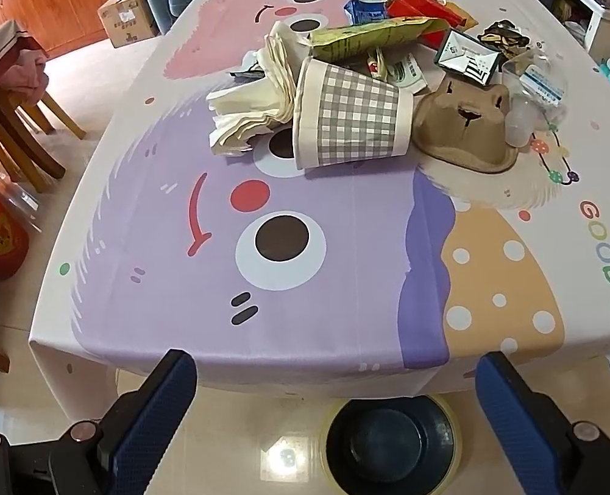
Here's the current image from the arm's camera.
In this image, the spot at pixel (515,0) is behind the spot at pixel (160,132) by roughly 12 cm.
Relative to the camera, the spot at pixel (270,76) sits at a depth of 28 cm.
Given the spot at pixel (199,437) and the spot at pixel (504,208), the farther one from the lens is the spot at pixel (199,437).
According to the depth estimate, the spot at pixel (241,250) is 26 cm from the camera.
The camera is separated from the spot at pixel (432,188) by 27 cm.
